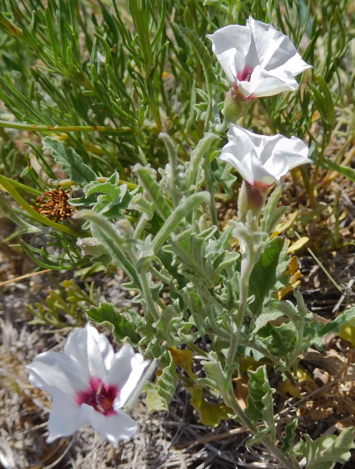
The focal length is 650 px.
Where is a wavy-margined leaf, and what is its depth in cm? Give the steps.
Pixel: (260, 403)
Edge pixels: (258, 367), (259, 440)
Span in pixels = sqrt((259 - 258)^2 + (440 - 367)^2) = 73 px
True span ≈ 2.1 cm
Distance from the camera = focal length * true span / span in pixels = 650 * 2.1 / 73 = 18.7 cm
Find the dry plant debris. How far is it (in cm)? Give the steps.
Pixel: (55, 204)
Edge pixels: (36, 198), (75, 211)
Span in pixels = sqrt((75 - 36)^2 + (211 - 198)^2) = 41 px
True span ≈ 1.3 cm
Distance from the camera = focal length * true span / span in pixels = 650 * 1.3 / 41 = 20.6 cm
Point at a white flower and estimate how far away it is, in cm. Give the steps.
Pixel: (88, 384)
Edge pixels: (65, 345), (122, 439)
Span in pixels = sqrt((122 - 65)^2 + (439 - 345)^2) = 110 px
True span ≈ 2.8 cm
Distance from the camera = focal length * true span / span in pixels = 650 * 2.8 / 110 = 16.5 cm
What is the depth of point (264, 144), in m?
0.17
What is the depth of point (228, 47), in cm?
18.2
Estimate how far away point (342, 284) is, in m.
0.25
